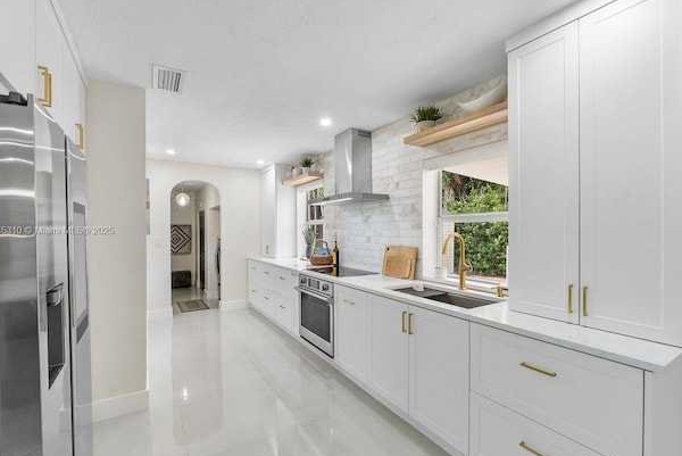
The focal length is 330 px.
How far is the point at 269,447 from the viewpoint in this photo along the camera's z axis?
2016 mm

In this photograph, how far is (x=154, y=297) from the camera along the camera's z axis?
4909mm

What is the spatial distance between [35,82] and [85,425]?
142cm

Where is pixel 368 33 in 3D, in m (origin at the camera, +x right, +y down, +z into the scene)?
(0.15, -1.09, 1.86)

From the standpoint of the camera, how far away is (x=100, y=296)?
2.38m

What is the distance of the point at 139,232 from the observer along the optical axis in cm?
249

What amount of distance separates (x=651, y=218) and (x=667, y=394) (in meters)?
0.67

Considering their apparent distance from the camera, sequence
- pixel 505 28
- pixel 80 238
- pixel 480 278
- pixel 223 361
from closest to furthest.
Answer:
pixel 80 238, pixel 505 28, pixel 480 278, pixel 223 361

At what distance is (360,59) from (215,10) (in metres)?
0.90

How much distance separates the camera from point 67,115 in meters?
1.81

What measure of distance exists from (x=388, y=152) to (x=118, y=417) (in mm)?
3199

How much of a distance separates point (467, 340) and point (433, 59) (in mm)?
1729

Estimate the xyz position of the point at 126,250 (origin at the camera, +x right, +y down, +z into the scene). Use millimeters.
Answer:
(-1624, 173, 2461)

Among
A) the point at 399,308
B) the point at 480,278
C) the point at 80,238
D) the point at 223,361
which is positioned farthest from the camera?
the point at 223,361

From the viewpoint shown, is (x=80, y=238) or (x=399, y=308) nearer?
(x=80, y=238)

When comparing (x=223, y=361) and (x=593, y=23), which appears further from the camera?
(x=223, y=361)

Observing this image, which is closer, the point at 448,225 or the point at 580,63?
the point at 580,63

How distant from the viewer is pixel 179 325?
4.60 m

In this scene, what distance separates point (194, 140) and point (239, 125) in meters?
0.84

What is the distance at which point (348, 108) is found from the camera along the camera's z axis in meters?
2.97

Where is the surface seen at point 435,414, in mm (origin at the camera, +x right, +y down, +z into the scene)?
(559, 1102, 1937)

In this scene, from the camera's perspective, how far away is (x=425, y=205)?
9.85 ft

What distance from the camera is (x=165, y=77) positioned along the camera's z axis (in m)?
2.32
